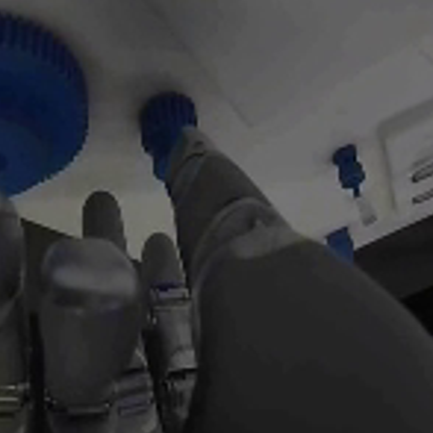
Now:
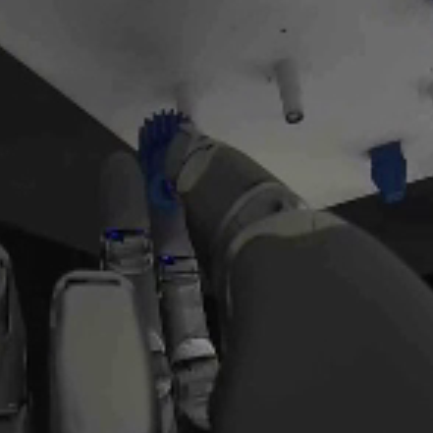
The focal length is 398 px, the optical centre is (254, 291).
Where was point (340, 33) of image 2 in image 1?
[281, 194]
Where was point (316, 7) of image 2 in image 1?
[263, 188]
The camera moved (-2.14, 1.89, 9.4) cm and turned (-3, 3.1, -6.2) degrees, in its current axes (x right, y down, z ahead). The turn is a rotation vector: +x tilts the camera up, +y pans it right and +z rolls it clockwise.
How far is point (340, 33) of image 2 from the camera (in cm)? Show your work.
In image 1: (281, 194)
Lens distortion: too large to triangulate
Estimated depth ≈ 12.9 cm
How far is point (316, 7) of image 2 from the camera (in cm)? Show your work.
In image 1: (263, 188)
Lens distortion: too large to triangulate
Estimated depth ≈ 11.7 cm
